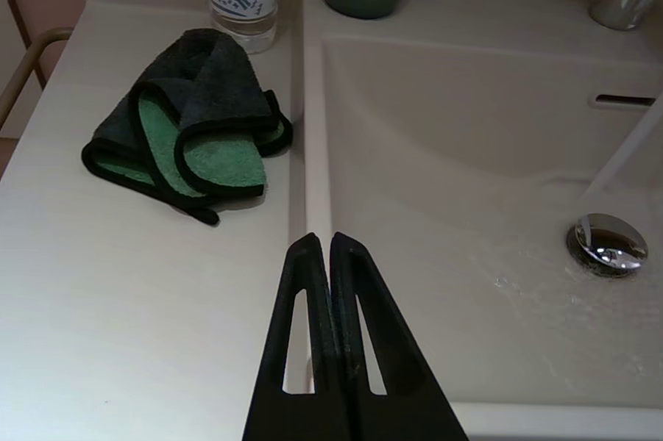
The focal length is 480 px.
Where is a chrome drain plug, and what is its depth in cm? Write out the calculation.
Position in the image: (608, 248)
Edges: (580, 218), (634, 272)
Size in pixels = sqrt((634 - 580)^2 + (272 - 218)^2) = 76 px
True size ≈ 6.7 cm
Distance from the camera = focal length * true size / size in pixels = 480 * 6.7 / 76 = 42.3 cm
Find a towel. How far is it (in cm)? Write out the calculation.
Position in the image: (189, 131)
Edges: (134, 83), (263, 189)
Size in pixels = sqrt((263 - 134)^2 + (189 - 83)^2) = 167 px
True size ≈ 12.8 cm
Distance from the camera = focal length * true size / size in pixels = 480 * 12.8 / 167 = 36.8 cm
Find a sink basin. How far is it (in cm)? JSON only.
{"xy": [470, 151], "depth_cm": 47.5}
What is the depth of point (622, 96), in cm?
44.1
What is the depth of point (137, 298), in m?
0.31
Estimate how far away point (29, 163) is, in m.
0.36
